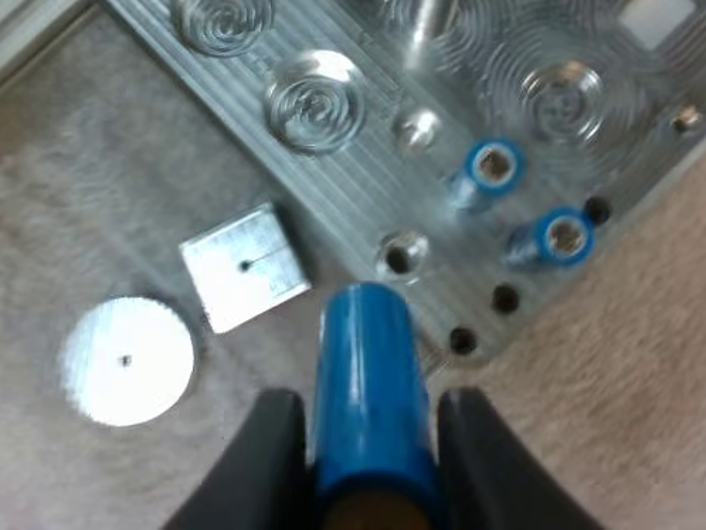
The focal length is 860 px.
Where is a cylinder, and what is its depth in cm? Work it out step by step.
Location: (559, 240)
Edge pixels: (548, 215), (549, 266)
Span in pixels = √((549 − 548)² + (266 − 215)²) = 51 px
Physical span ≈ 1.6 cm
Depth = focal length × physical span / span in pixels = 860 × 1.6 / 51 = 27.0 cm
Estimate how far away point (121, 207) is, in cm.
37.6
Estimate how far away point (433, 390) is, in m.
0.344
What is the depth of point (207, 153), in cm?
38.0
